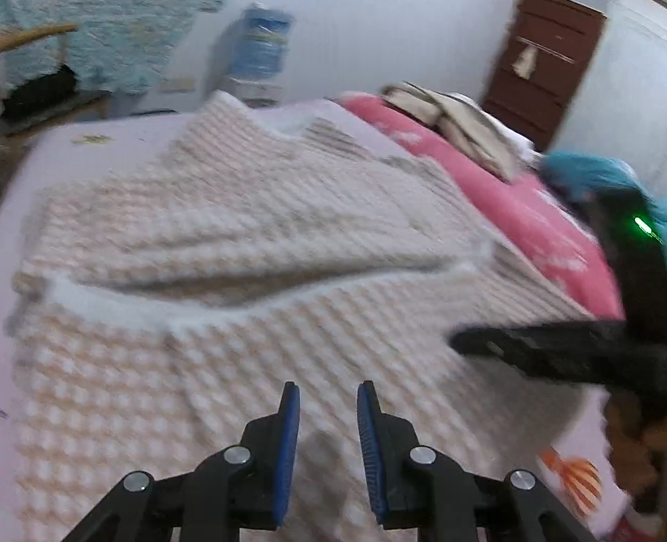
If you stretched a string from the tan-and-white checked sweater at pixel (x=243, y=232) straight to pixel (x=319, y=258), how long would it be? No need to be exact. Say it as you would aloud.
sixty-one millimetres
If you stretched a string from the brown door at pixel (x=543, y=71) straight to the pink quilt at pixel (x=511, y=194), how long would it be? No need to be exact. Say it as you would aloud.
two thousand four hundred sixty-seven millimetres
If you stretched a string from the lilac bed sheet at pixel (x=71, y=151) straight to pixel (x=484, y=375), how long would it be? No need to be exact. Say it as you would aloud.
five hundred seventeen millimetres
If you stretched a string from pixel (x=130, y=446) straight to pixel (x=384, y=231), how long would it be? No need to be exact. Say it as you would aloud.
two hundred thirty-five millimetres
